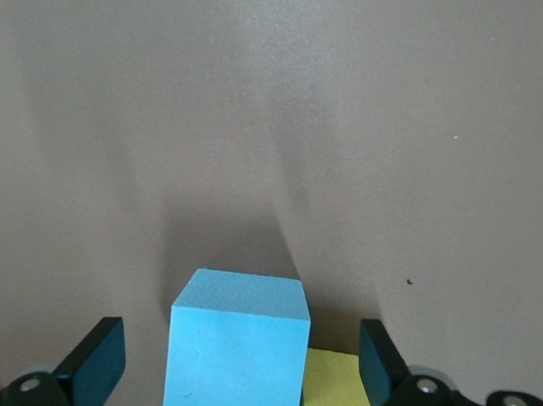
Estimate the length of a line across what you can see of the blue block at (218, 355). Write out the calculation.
Real size ≈ 5.8 cm
Opposite edges: (168, 351), (305, 363)
Apparent size = √((305 − 168)² + (363 − 351)²) = 138 px
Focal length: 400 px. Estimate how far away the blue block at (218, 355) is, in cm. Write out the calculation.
Depth = focal length × real size / apparent size = 400 × 5.8 / 138 = 16.8 cm
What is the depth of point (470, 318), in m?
0.229
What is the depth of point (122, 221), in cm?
22.5
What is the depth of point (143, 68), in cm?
21.7
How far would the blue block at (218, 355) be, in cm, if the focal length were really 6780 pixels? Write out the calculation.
Depth = focal length × real size / apparent size = 6780 × 5.8 / 138 = 285.0 cm
